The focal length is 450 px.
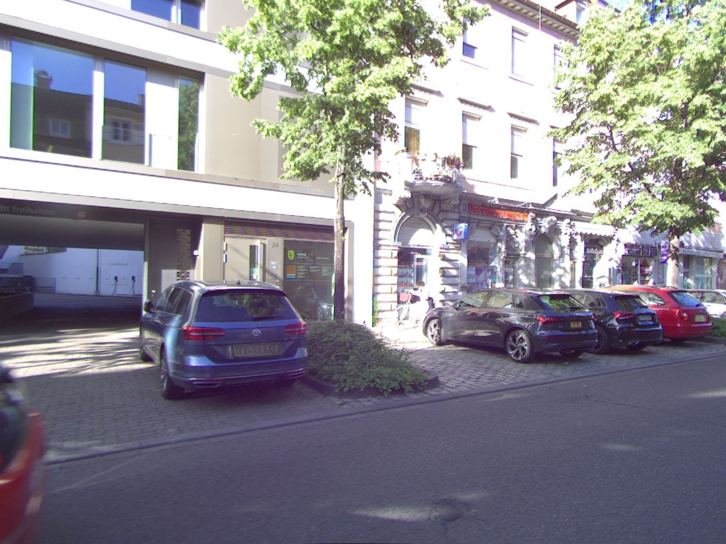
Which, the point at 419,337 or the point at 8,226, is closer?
the point at 419,337

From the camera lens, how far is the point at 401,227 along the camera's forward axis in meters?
15.2

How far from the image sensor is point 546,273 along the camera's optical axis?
1929cm

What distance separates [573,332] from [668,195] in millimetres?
7936

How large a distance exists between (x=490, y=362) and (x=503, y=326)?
1044 millimetres

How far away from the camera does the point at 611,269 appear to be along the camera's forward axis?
69.2ft

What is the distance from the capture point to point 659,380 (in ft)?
23.5

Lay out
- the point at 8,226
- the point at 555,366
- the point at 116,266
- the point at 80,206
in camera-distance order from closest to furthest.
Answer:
the point at 555,366 < the point at 80,206 < the point at 8,226 < the point at 116,266

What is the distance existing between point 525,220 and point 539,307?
10291 millimetres

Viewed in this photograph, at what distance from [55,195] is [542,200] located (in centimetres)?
1636

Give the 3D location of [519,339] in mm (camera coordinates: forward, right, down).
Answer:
(8787, 3074, 1272)

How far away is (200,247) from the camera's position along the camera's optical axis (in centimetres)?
1154

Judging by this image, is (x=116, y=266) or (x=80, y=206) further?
(x=116, y=266)

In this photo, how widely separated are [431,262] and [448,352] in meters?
6.81

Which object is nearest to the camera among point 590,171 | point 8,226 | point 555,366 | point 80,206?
point 555,366

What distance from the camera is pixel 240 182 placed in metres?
11.9

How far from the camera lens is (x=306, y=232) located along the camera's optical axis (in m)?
13.1

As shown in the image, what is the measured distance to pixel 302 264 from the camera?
34.0 m

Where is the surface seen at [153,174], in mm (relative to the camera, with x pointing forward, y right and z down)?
(10823, -5095, -2264)

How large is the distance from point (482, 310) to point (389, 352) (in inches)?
142

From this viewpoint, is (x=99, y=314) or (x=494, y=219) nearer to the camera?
(x=99, y=314)

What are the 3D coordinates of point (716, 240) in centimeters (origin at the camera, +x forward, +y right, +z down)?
(2674, 2104, -179)

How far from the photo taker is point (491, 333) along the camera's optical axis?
9389 millimetres
